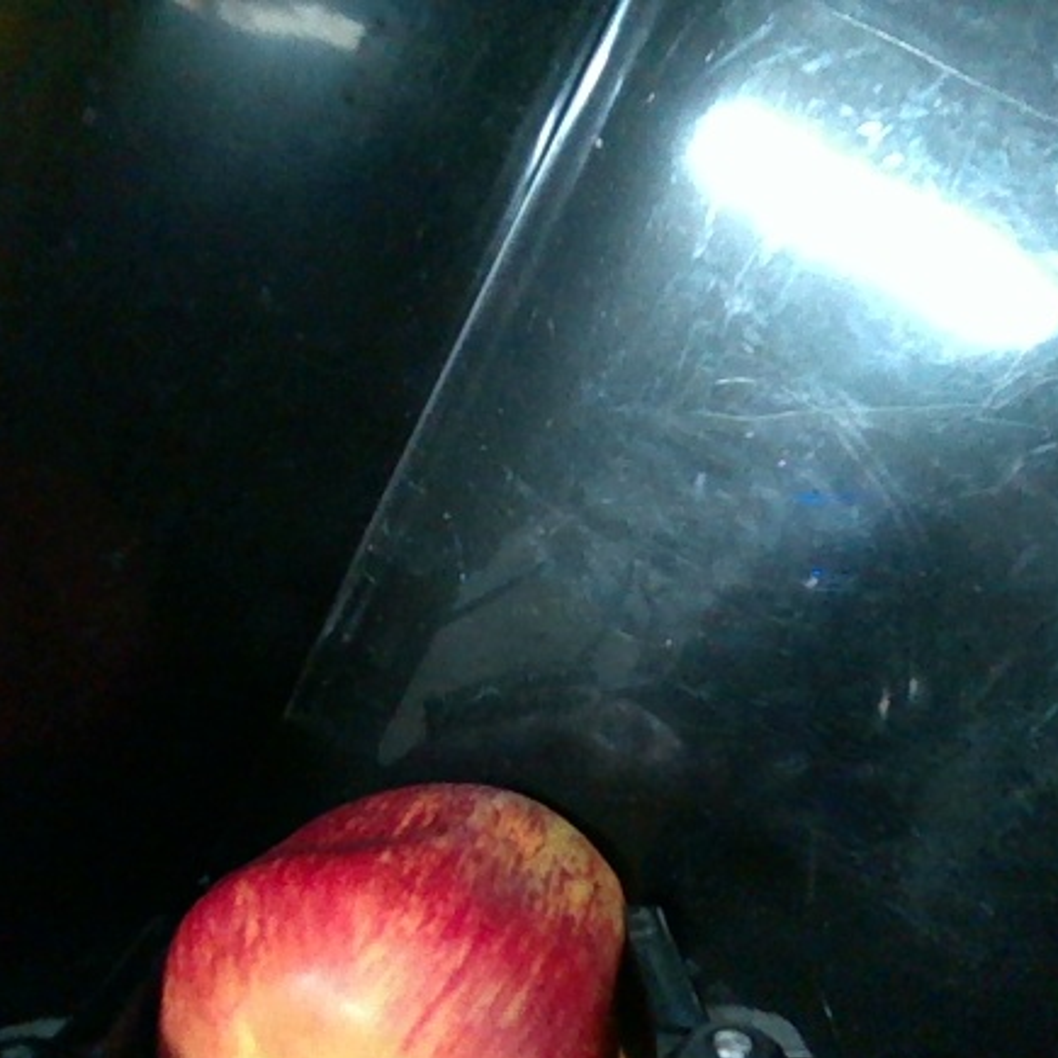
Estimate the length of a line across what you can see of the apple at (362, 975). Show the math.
Physical size ≈ 6.1 cm
Opposite edges: (164, 975), (618, 975)
Apparent size = 618 - 164 = 454 px
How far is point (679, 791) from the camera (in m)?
0.156
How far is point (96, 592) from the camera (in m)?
0.117
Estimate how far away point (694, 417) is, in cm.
14.7
